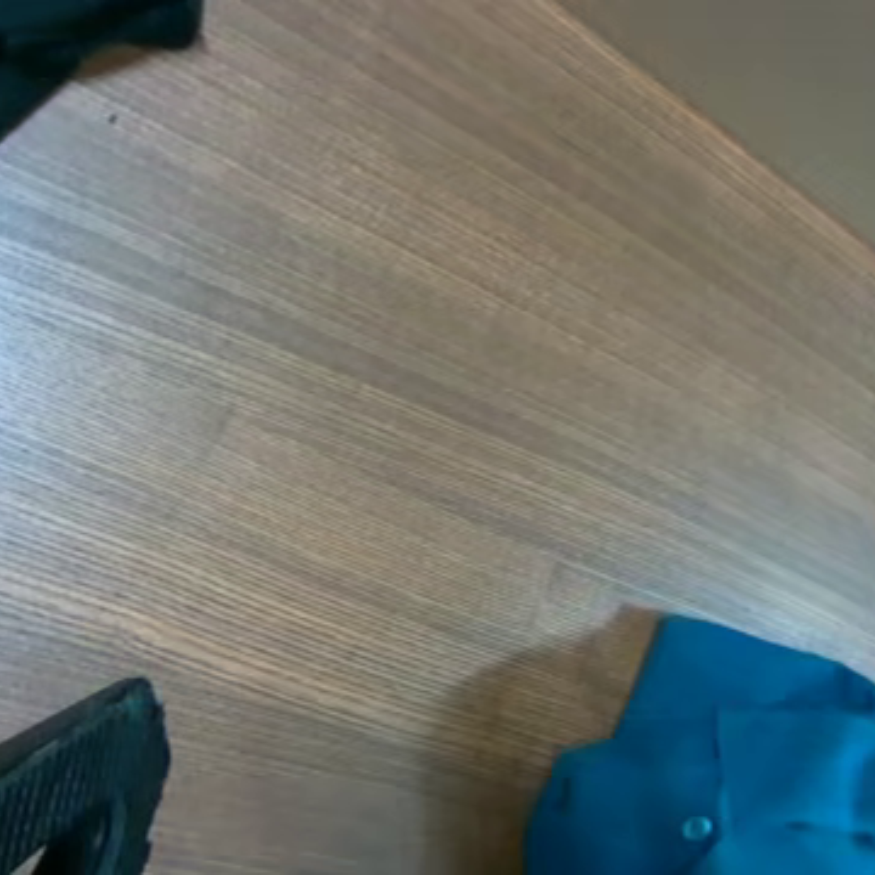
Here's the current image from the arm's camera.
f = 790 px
Q: Does the TCP fall short of the cloth seen at (754,776) after 110 millimetres along its heading? Write 1 for yes and 0 for no.
A: 1
Q: Say the move that gets the fingers lined up with the cloth seen at (754,776). In millimeters, please. Roughly is fine. Count right and up as positive.
A: (84, -196)
